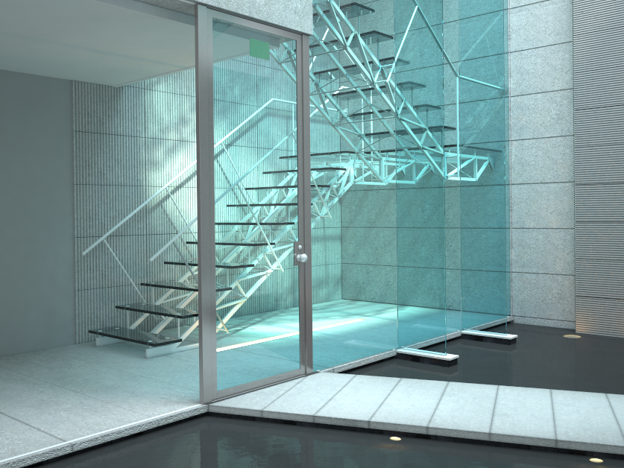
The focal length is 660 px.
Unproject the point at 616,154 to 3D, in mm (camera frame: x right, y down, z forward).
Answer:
(2443, -638, 5382)

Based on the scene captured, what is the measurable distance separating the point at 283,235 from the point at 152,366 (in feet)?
4.16

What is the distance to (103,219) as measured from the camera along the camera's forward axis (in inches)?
202

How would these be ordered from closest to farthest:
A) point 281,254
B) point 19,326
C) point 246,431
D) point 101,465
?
point 101,465 < point 246,431 < point 281,254 < point 19,326

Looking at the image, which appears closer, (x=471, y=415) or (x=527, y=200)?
(x=471, y=415)

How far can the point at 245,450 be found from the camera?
2895 mm

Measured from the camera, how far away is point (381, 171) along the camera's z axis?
15.0 feet

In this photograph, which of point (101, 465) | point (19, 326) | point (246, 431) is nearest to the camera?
point (101, 465)

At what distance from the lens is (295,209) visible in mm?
3906

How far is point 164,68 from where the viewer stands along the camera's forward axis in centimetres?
460

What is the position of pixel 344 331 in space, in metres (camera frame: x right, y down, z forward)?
(0.20, 0.62, 4.27)

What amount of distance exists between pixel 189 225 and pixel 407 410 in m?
2.06

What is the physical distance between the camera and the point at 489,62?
5226mm

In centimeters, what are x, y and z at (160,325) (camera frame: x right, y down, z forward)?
(-113, 68, 493)

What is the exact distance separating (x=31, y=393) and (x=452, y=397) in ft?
7.45

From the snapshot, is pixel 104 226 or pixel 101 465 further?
pixel 104 226

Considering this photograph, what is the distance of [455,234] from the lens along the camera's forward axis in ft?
17.7

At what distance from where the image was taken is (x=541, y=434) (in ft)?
9.58

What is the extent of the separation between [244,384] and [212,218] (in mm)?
929

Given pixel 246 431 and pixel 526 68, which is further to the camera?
pixel 526 68

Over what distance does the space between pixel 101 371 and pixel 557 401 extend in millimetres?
2640

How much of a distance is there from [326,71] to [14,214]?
7.93 feet

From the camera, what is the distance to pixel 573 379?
4.10 m
